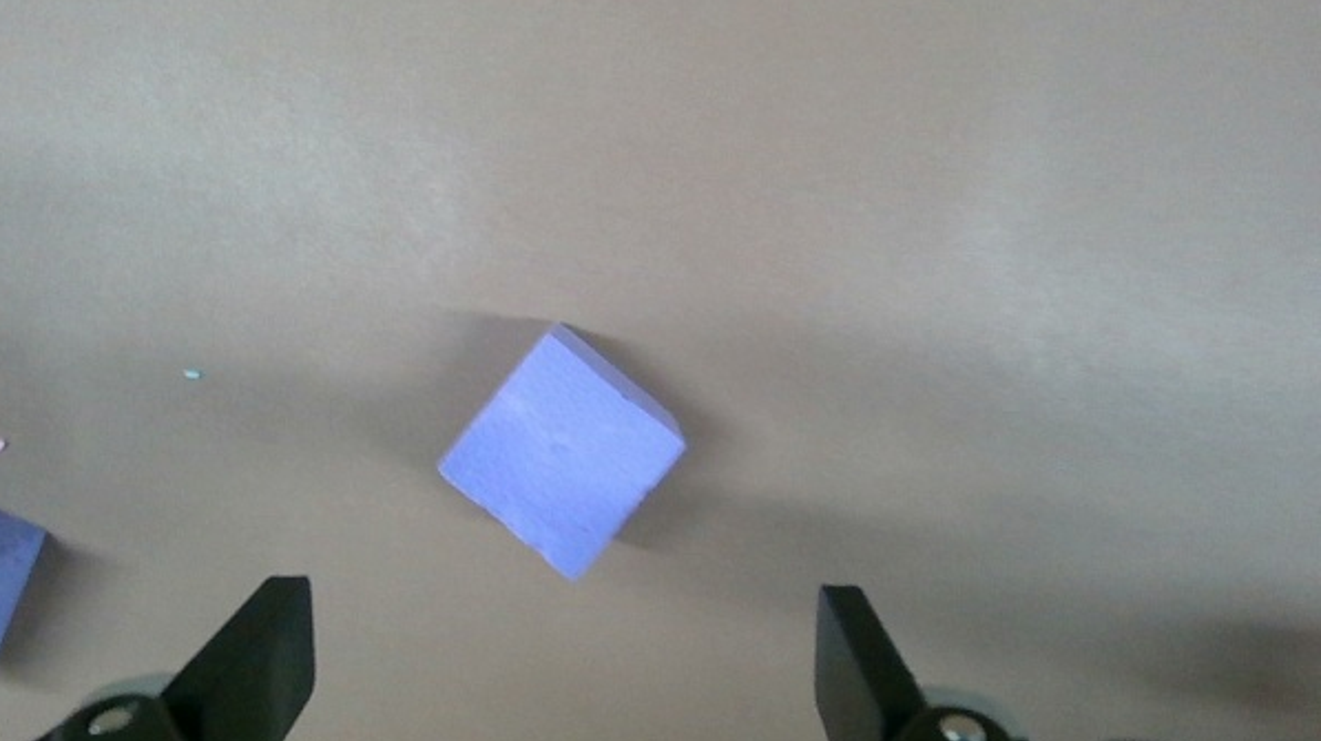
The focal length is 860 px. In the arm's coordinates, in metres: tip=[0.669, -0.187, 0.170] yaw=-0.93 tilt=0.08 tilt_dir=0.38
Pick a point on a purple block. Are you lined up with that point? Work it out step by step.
Purple block: at (565, 450)
Going straight down, the gripper lands at: (581, 492)
Error right in the image: about -0.006 m
Error up in the image: about 0.014 m
Image right, in the arm's axes = (cos(yaw), sin(yaw)) = (cos(-0.93), sin(-0.93)) = (0.598, -0.802)
Image up, in the arm's axes = (-sin(yaw), cos(yaw)) = (0.802, 0.598)
Move = error right * image right + error up * image up = -0.006 * (0.598, -0.802) + 0.014 * (0.802, 0.598) = (0.008, 0.013) m
New position = tip + move = (0.669, -0.187) + (0.008, 0.013) = (0.677, -0.174) m
Distance to move = sqrt(0.008^2 + 0.013^2) = 0.015 m
Lined up (within 0.02 m)? 0.015 < 0.02, so yes
